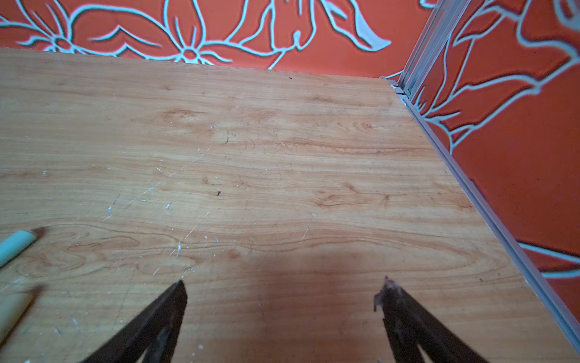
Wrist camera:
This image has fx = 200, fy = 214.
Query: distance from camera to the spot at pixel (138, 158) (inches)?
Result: About 9.1 in from the camera.
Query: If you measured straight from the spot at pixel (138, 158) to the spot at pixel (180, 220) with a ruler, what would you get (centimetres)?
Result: Roughly 9.8 cm.
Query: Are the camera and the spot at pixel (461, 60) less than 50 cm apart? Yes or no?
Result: Yes.
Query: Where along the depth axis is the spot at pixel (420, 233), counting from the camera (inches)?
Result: The depth is 8.0 in.
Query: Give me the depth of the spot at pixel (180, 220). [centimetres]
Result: That's 18.9 cm.
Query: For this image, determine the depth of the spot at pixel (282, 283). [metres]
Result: I'd estimate 0.163 m.
